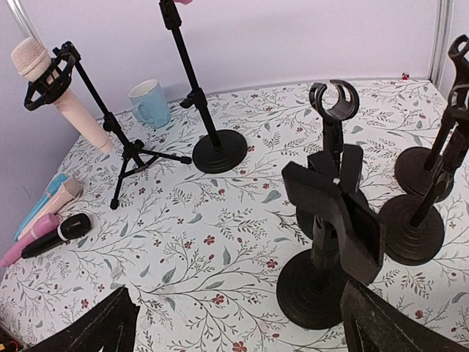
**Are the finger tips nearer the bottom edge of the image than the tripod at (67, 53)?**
Yes.

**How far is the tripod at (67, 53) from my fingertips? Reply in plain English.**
The separation between the fingertips and the tripod at (67, 53) measures 376 millimeters.

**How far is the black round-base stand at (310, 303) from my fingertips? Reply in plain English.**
The separation between the fingertips and the black round-base stand at (310, 303) measures 219 millimeters.

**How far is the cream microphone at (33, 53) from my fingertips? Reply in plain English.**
The separation between the fingertips and the cream microphone at (33, 53) measures 348 millimeters.

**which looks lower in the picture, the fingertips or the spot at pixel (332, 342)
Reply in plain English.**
In the picture, the spot at pixel (332, 342) appears lower than the fingertips.

